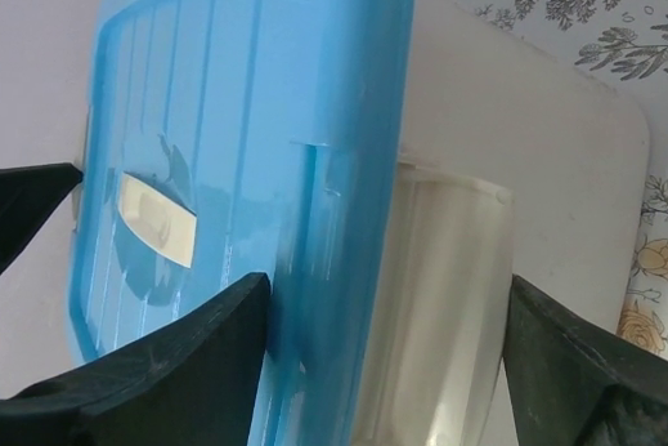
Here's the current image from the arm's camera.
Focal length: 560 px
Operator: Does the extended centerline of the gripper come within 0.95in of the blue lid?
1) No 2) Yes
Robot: 1
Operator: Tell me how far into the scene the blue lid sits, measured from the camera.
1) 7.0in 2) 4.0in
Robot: 1
